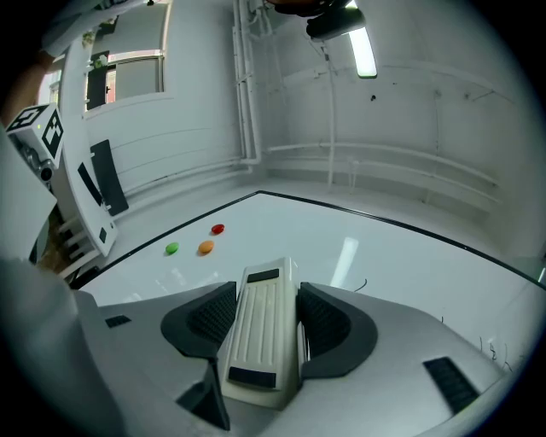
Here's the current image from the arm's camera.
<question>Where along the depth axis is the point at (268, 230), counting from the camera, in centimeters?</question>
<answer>In camera coordinates, the point at (268, 230) has a depth of 26.0 centimeters.</answer>
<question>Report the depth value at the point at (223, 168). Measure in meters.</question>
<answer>The estimated depth of the point at (223, 168) from the camera is 1.945 meters.</answer>
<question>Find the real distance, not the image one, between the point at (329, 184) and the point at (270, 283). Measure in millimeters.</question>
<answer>From the point at (329, 184) to the point at (270, 283) it is 1645 millimeters.</answer>
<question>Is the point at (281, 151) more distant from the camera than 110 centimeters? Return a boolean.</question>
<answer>True</answer>
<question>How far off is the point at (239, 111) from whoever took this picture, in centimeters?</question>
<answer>Seen from the camera, the point at (239, 111) lies at a depth of 166.3 centimeters.</answer>
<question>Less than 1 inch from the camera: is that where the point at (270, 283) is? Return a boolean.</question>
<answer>False</answer>
